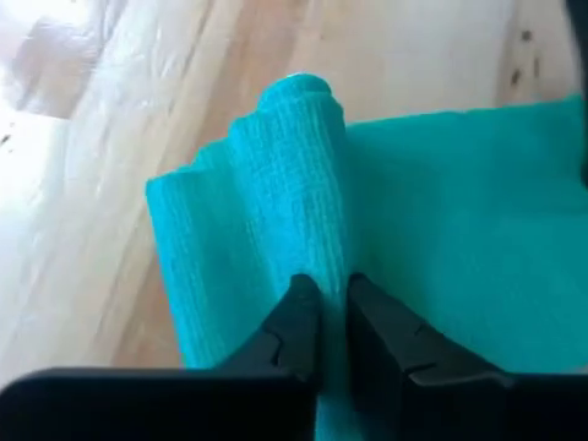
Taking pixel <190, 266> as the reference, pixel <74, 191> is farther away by 1 inch.
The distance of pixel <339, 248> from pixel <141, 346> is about 3 inches.
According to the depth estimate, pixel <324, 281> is 4 inches from the camera.
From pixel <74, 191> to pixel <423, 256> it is 5 inches.
